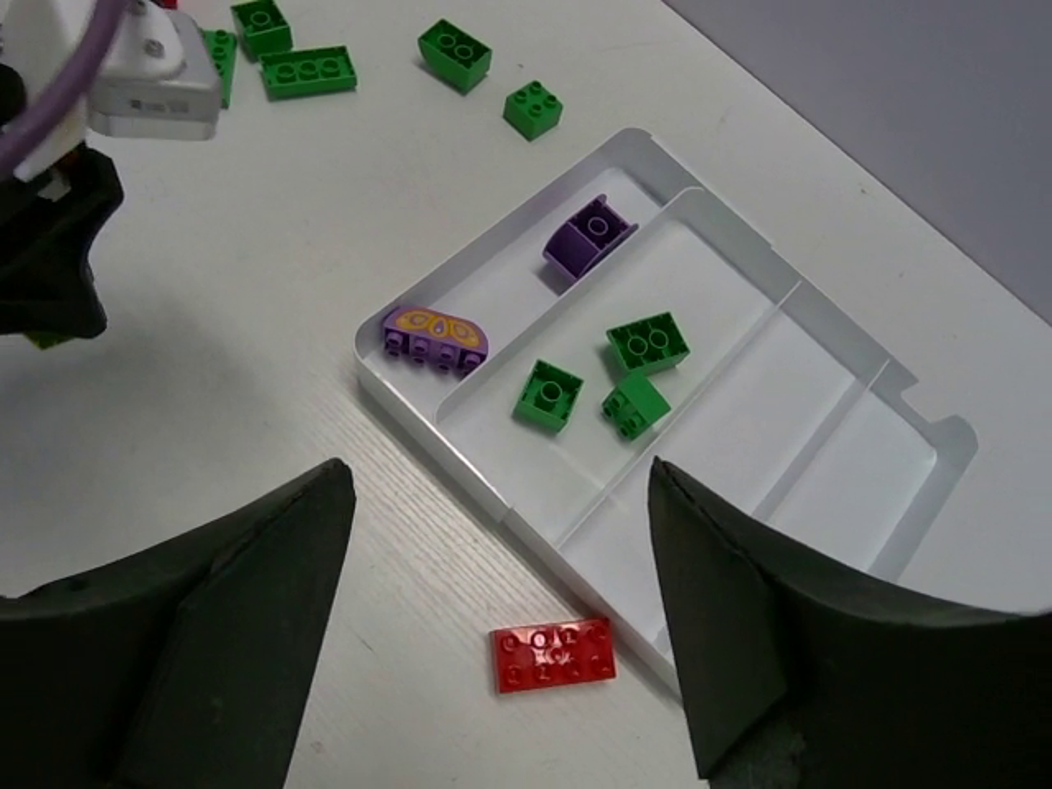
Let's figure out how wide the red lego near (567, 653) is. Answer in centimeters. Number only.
3.1
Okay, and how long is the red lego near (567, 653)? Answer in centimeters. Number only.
6.5
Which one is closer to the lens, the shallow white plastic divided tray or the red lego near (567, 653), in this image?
red lego
